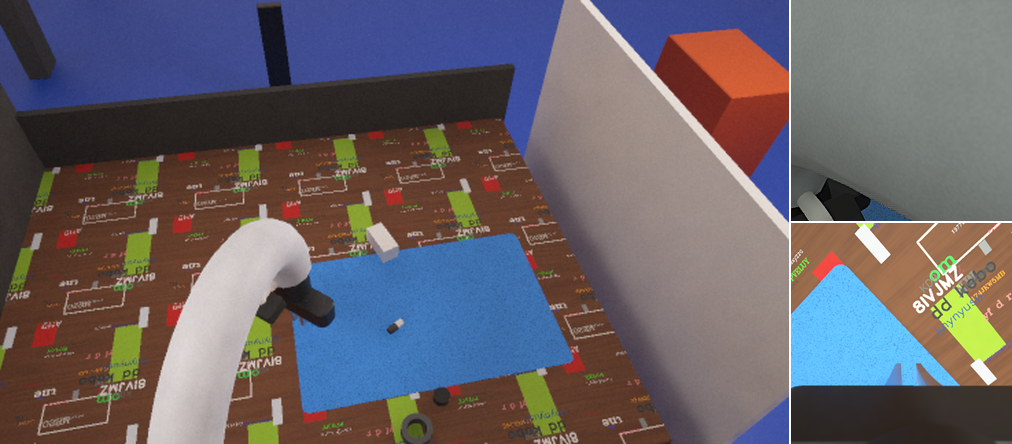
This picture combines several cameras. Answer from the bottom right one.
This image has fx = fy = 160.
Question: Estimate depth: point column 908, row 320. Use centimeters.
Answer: 21.8

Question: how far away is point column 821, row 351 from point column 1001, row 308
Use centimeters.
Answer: 25.2

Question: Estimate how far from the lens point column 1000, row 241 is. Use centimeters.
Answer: 19.7

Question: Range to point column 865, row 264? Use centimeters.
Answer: 20.0

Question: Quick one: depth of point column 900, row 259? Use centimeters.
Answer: 19.9

